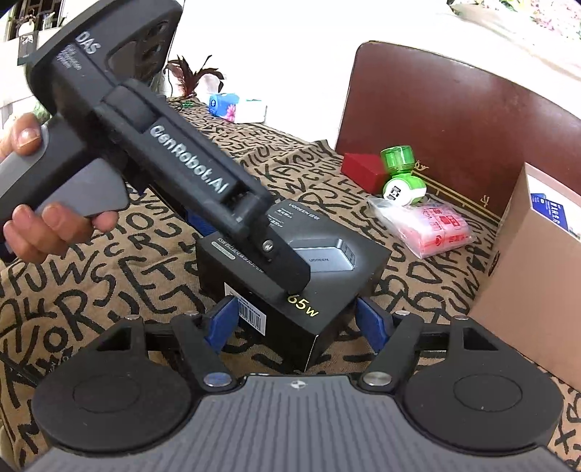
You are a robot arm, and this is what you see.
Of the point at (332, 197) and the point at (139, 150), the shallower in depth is the point at (139, 150).
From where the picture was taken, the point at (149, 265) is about 19.2 cm away.
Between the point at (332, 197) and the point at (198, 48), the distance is 82.6 cm.
